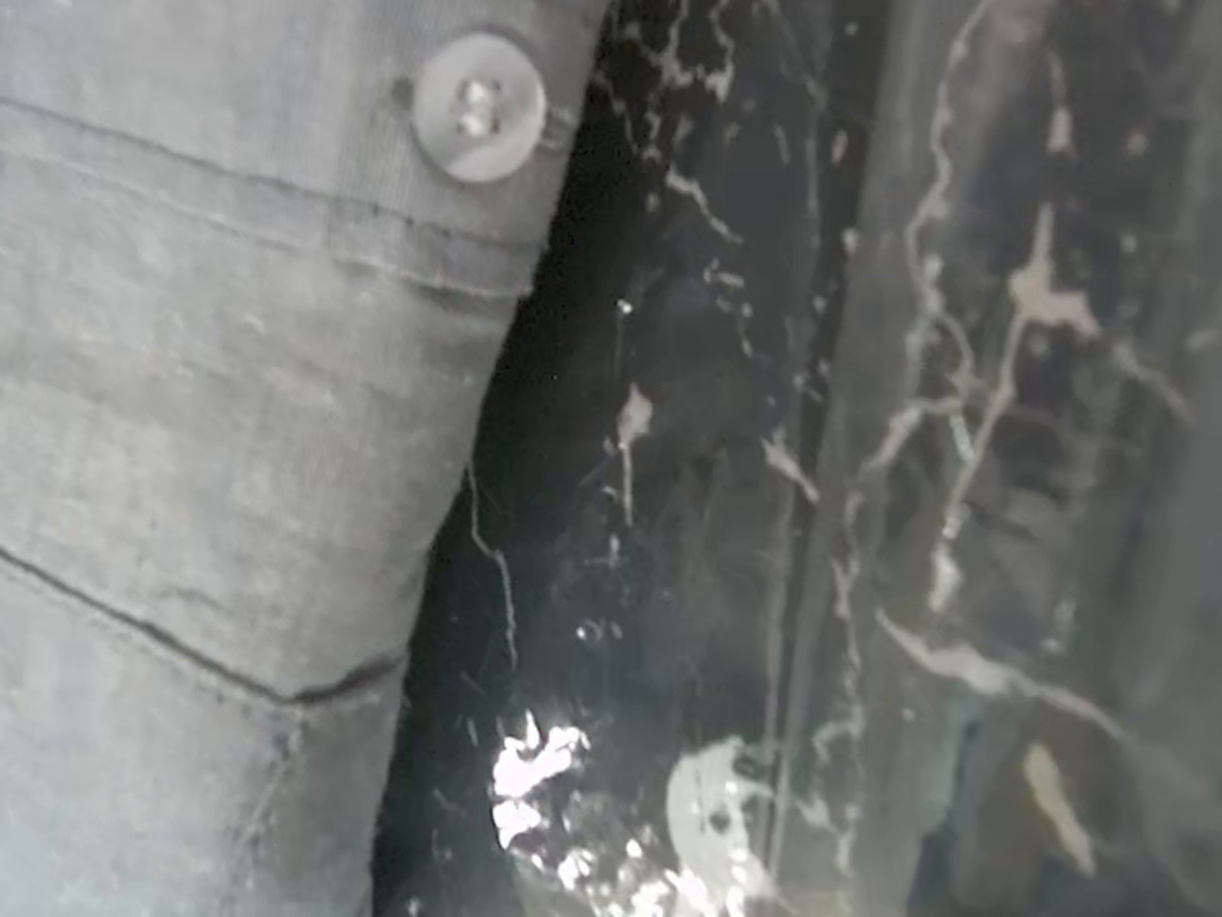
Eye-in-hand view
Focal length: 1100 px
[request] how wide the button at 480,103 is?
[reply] Something like 13 mm.
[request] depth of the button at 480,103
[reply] I'd estimate 100 mm.
